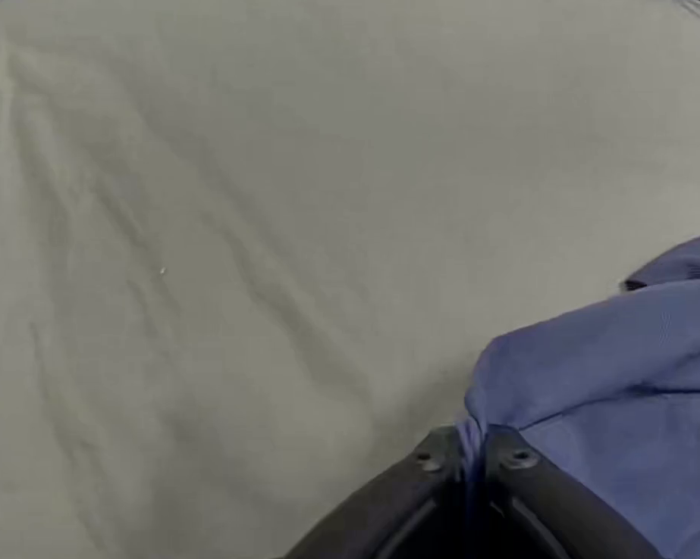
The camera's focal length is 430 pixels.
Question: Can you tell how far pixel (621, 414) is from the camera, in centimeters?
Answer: I'd estimate 13.1 centimeters.

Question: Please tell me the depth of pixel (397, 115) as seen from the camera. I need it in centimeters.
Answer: The camera is 27.0 centimeters from pixel (397, 115).

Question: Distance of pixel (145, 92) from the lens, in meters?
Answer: 0.293 meters or so.

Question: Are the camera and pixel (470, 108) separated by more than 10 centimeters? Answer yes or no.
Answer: yes

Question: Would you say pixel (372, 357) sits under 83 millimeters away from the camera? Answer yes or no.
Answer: no

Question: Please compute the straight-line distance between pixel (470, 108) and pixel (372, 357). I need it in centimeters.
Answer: Roughly 19.4 centimeters.

